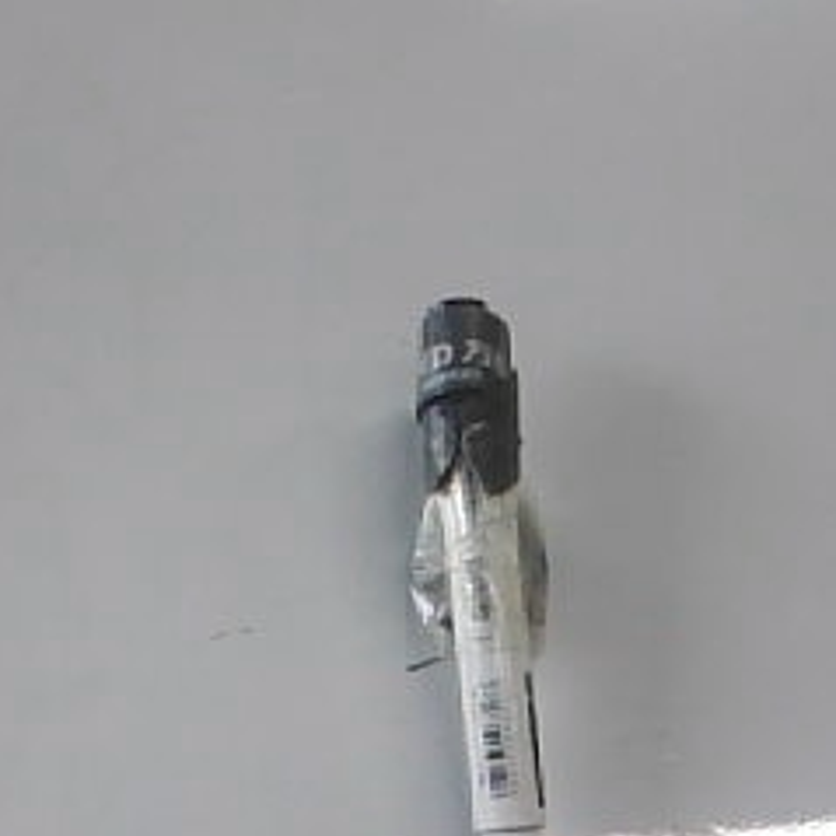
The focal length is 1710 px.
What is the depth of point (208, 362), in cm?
38.9
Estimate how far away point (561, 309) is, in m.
0.389
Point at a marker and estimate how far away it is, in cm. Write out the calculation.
Pixel: (484, 634)
Opposite edges: (421, 629), (543, 629)
Size in pixels = 543 - 421 = 122 px
Actual size ≈ 2.7 cm
Distance = focal length × actual size / size in pixels = 1710 × 2.7 / 122 = 37.8 cm
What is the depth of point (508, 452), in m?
0.358
